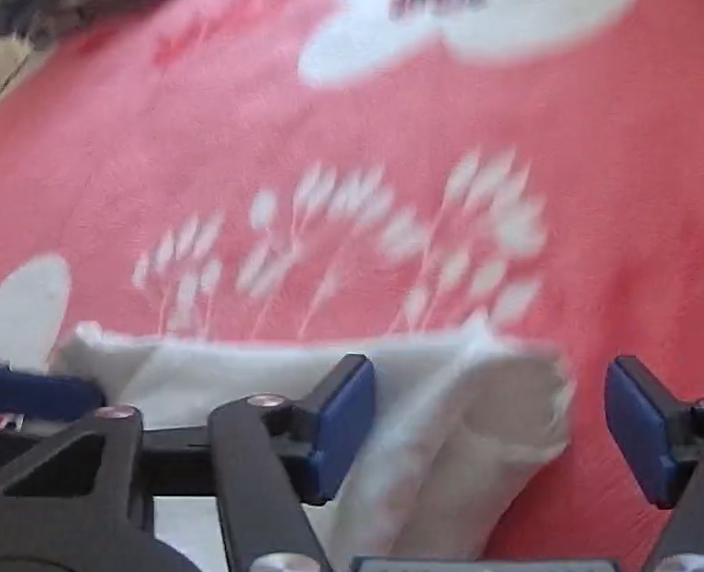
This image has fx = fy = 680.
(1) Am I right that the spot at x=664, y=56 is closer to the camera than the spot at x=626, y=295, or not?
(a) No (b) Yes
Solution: a
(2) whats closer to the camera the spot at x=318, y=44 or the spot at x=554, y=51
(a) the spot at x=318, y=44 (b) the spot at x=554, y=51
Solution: b
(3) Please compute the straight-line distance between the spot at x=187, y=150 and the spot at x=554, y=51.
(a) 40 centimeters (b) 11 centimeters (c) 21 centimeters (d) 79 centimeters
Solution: c
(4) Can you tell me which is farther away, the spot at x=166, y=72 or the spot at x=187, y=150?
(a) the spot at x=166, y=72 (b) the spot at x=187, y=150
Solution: a
